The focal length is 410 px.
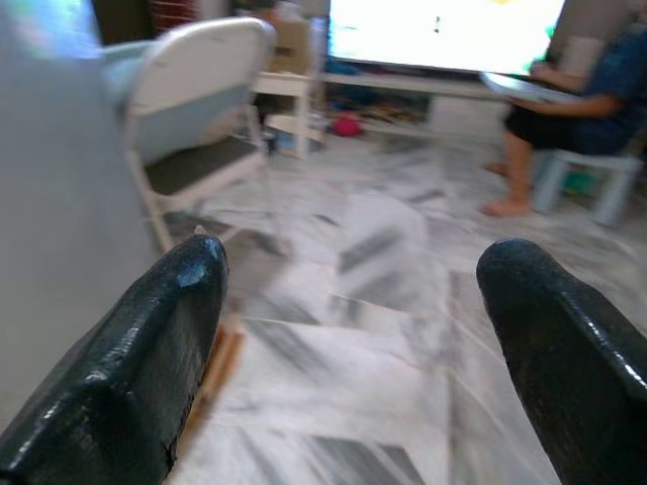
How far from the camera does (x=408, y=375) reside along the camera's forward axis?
1.033 metres

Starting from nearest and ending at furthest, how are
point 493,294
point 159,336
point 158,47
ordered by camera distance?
point 159,336 < point 493,294 < point 158,47

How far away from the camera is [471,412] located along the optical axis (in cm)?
95.9

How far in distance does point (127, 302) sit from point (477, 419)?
1045 millimetres

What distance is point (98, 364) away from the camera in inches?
2.28

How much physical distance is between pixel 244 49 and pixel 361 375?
0.842 meters

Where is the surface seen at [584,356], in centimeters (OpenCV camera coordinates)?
(4.2, 1.9, 6.6)

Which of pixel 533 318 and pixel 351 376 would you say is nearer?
pixel 533 318

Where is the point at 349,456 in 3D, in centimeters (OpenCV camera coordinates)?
(5.4, 46.4, 86.8)

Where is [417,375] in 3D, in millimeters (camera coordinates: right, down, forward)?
(235, 348, 1034)

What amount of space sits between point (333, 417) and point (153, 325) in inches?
37.57

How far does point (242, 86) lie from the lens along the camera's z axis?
3.532 ft

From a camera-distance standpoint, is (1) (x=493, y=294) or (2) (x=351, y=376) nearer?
(1) (x=493, y=294)

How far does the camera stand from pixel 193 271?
79mm

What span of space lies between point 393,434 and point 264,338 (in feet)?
1.328

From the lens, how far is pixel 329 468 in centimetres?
85.0

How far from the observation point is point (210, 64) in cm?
90.6

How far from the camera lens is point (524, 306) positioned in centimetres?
8.2

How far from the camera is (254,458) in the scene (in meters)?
0.858

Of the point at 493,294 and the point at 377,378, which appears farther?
the point at 377,378

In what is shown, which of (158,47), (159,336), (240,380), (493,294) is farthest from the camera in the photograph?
(240,380)

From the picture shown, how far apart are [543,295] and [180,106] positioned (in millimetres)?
978

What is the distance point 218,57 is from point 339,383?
0.811m
